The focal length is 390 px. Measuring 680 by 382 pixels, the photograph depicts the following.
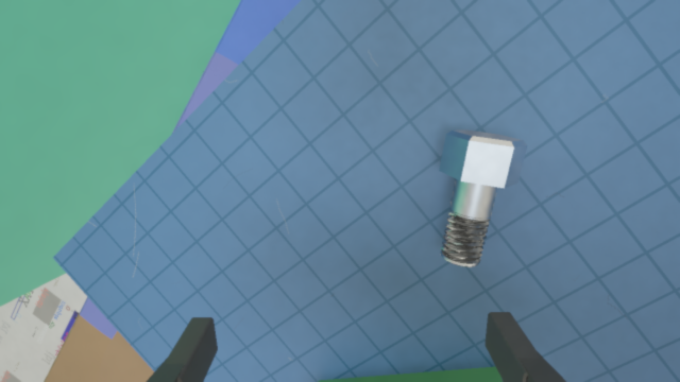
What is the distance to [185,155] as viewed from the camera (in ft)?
0.606

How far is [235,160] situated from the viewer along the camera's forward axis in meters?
0.180

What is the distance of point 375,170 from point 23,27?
49.9cm

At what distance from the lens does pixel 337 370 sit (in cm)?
19.7

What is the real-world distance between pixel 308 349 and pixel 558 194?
136 millimetres

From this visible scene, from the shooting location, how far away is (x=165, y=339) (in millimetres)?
215

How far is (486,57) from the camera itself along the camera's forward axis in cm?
14.8

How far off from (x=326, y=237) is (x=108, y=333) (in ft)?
0.481

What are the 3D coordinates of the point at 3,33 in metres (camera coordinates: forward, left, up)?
(0.430, 0.370, 0.174)

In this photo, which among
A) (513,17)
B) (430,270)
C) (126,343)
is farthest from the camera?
(126,343)

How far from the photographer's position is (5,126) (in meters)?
0.509

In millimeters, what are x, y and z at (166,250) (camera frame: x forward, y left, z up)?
(201, 89, -31)

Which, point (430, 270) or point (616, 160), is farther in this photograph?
point (430, 270)

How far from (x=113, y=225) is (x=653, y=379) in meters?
0.260

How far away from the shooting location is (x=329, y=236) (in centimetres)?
17.9

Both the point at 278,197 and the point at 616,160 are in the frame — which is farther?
the point at 278,197

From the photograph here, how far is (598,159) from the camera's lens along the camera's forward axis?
148mm
